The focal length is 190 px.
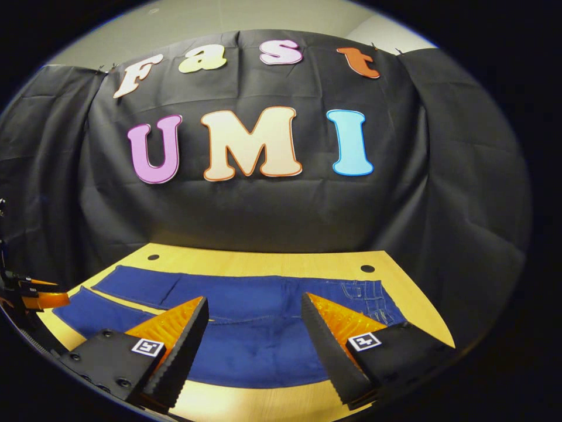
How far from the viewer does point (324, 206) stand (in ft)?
2.34

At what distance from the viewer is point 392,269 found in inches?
21.41

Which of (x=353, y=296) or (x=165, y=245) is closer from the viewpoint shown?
(x=353, y=296)

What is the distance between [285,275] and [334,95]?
2.659ft

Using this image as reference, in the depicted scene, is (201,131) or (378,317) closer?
(378,317)

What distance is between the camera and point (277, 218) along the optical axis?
724mm

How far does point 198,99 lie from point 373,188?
83.9 centimetres

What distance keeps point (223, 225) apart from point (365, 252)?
1.934ft

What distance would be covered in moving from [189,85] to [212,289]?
0.95 metres

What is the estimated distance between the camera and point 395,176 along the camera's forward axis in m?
0.68

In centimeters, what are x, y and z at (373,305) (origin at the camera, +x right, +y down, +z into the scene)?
(25.1, 27.0, 38.9)

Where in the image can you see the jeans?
(253, 304)

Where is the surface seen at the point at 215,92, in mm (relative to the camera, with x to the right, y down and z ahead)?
(-251, -579, 615)

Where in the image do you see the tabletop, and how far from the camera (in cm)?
[259,257], 70.3 cm

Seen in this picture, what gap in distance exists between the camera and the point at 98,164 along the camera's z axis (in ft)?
2.07

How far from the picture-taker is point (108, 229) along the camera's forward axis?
2.336ft

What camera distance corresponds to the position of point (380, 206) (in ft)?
2.34

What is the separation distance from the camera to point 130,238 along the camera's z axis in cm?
72.7

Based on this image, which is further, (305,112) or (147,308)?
(305,112)

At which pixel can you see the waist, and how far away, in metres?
[376, 296], 0.421 metres
